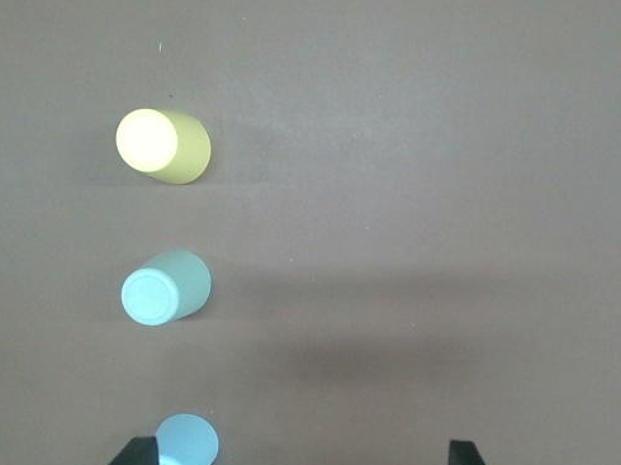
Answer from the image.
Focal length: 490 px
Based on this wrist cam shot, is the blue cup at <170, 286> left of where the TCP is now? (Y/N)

Y

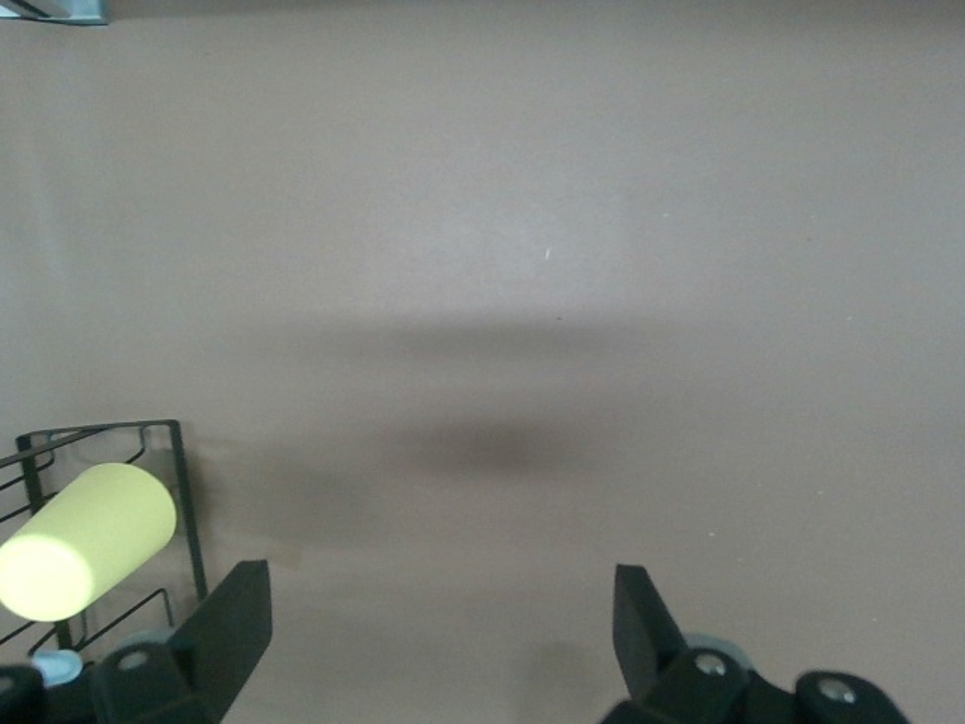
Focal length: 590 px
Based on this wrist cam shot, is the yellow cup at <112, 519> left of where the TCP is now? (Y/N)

Y

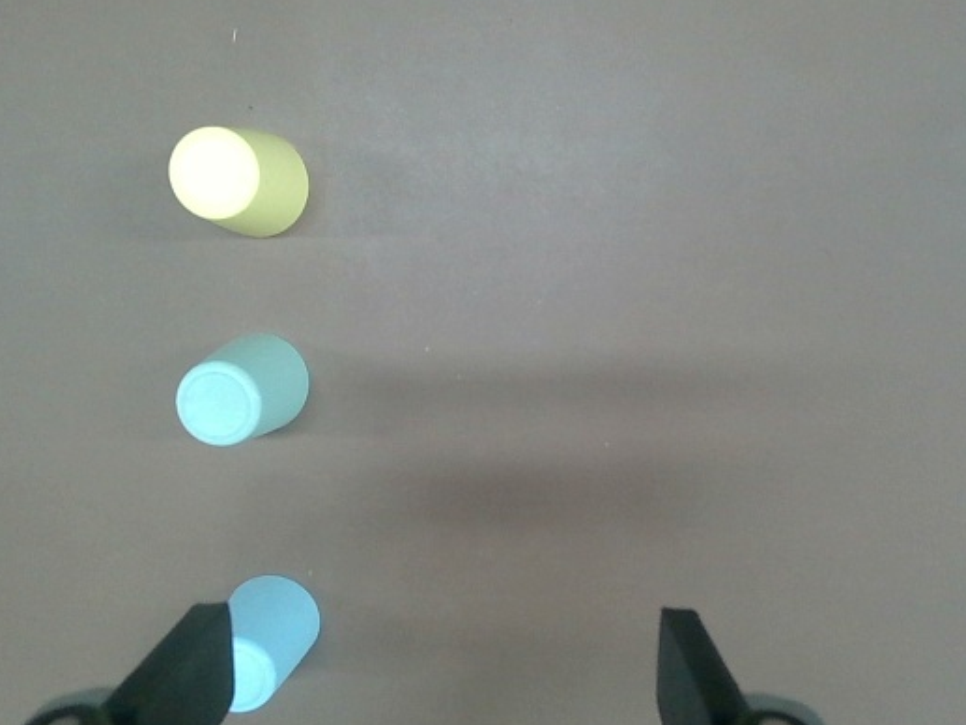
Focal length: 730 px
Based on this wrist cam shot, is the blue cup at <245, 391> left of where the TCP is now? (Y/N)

Y

